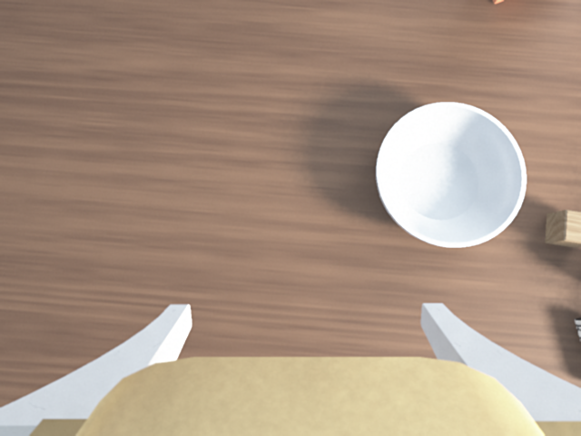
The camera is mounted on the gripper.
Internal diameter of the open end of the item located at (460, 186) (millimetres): 106
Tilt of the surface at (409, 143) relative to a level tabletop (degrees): 30
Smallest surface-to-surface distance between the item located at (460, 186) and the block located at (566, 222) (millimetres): 36
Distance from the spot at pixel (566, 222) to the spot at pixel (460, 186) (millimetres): 79
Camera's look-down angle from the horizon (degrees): 82
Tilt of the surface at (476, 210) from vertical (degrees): 61
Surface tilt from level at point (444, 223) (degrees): 27
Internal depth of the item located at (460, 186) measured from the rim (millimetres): 26
